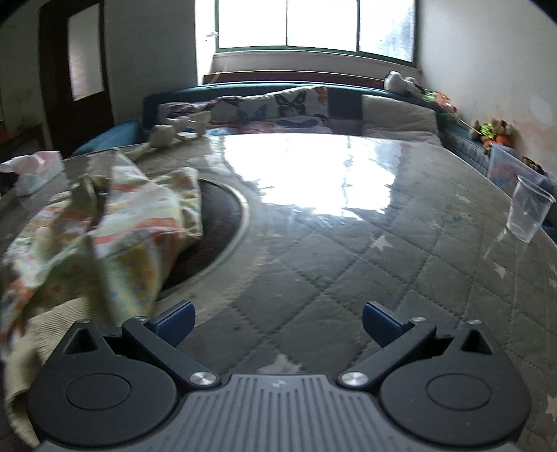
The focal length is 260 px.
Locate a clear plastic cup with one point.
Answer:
[527,212]

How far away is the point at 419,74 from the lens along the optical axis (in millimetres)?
1941

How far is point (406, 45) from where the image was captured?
1.85m

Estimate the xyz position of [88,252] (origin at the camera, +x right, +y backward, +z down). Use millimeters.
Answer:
(-157, -174, 9)

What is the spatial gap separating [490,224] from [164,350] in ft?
1.25

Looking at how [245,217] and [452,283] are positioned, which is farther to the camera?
[245,217]

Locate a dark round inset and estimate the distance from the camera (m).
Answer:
[219,226], 0.258 m

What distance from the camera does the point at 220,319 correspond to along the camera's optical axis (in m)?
0.17

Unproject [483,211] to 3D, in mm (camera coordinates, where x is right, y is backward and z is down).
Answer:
(299, -287, -44)

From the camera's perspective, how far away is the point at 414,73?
1947 millimetres

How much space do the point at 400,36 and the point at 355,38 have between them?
1.671 ft

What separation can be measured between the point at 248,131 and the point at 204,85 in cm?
60.5

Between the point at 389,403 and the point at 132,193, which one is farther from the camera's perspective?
the point at 132,193

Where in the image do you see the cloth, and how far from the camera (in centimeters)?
[104,226], 19.2 centimeters

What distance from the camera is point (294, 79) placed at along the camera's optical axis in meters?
1.73

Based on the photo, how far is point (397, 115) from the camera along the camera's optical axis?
1.47 m

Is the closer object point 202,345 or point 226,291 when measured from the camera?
point 202,345

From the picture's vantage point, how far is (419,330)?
0.07 meters

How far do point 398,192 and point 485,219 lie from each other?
5.33 inches

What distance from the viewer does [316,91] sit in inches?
57.97
